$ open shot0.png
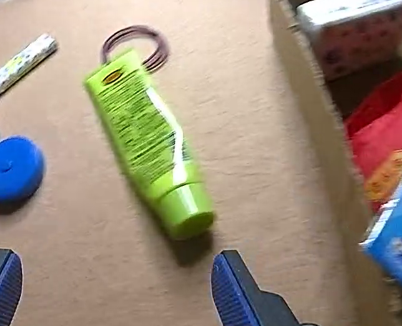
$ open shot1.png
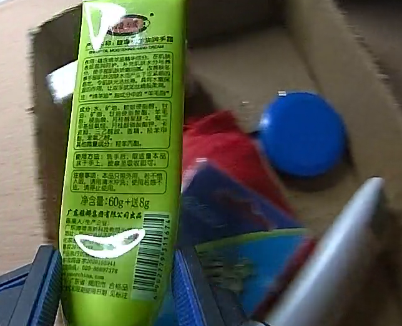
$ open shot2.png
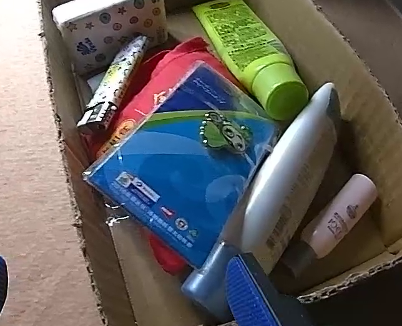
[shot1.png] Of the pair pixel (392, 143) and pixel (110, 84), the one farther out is pixel (392, 143).
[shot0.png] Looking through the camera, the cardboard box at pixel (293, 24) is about 7.7 in away.
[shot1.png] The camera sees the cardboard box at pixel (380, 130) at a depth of 7.2 in.
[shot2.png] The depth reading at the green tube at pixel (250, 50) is 9.6 in.
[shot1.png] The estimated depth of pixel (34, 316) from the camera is 3.2 in.
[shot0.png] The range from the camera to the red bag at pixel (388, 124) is 7.5 in.
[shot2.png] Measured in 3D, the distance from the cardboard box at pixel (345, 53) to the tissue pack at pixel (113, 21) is 6.0 in.
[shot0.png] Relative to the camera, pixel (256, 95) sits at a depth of 10.1 in.
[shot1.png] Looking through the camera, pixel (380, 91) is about 6.8 in away.
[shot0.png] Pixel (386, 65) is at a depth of 9.7 in.
